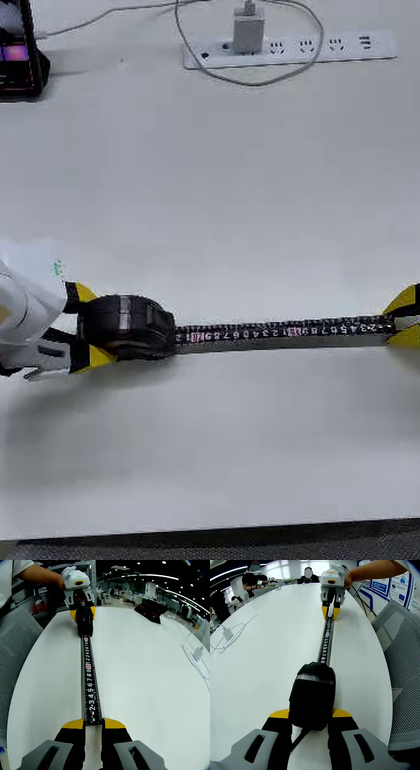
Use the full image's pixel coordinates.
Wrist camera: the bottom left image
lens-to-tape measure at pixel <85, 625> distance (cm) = 24
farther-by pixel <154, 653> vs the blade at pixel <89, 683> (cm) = 9
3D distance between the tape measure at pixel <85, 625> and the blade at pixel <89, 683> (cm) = 17
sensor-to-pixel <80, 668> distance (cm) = 19
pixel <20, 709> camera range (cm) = 11
